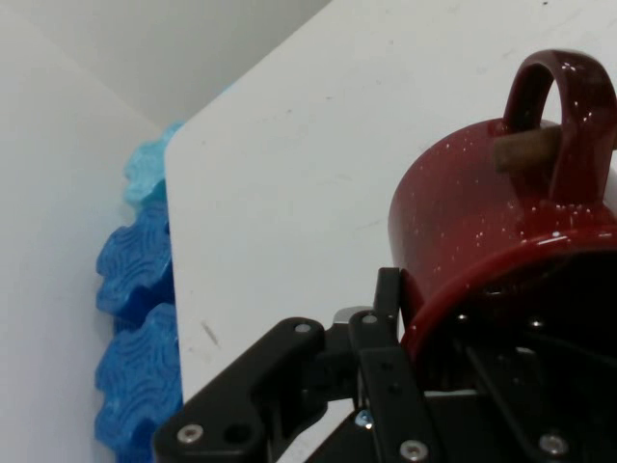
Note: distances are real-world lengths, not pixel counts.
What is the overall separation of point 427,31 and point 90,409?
1.521ft

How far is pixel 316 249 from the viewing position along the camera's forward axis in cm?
42.9

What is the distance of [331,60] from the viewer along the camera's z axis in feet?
1.771

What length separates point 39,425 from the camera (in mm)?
517

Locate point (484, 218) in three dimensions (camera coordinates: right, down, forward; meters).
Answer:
(0.046, -0.003, 0.155)

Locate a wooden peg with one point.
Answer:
[525,152]

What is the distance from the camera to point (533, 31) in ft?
1.348

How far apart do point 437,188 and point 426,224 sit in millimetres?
15

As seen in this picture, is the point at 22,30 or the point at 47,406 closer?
the point at 47,406

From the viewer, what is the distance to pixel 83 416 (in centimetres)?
55.8

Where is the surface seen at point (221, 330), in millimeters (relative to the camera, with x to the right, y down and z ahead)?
(-67, 77, 447)

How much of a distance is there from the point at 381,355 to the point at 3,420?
477mm

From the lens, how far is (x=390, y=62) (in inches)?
19.17

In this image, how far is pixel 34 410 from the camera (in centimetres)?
52.1

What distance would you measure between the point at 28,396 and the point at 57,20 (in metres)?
0.612

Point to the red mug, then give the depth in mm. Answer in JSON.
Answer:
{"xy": [464, 212], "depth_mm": 165}

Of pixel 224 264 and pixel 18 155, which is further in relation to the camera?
pixel 18 155

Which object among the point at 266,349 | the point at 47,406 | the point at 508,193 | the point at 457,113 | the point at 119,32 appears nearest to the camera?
the point at 266,349

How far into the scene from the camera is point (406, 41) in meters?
0.489
